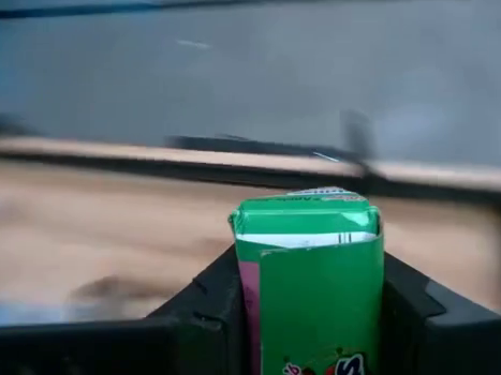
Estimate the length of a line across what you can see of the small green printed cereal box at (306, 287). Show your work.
Actual span ≈ 3.1 cm
Endpoints: (244, 287), (382, 287)
Apparent span = 382 − 244 = 138 px
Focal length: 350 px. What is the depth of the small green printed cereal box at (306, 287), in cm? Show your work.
Depth = focal length × actual span ÷ apparent span = 350 × 3.1 ÷ 138 = 7.9 cm
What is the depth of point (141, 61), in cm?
170.7
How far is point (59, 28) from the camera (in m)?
1.96
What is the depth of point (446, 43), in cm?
122.1
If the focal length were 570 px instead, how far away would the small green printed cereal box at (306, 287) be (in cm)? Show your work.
Depth = focal length × actual span ÷ apparent span = 570 × 3.1 ÷ 138 = 12.8 cm
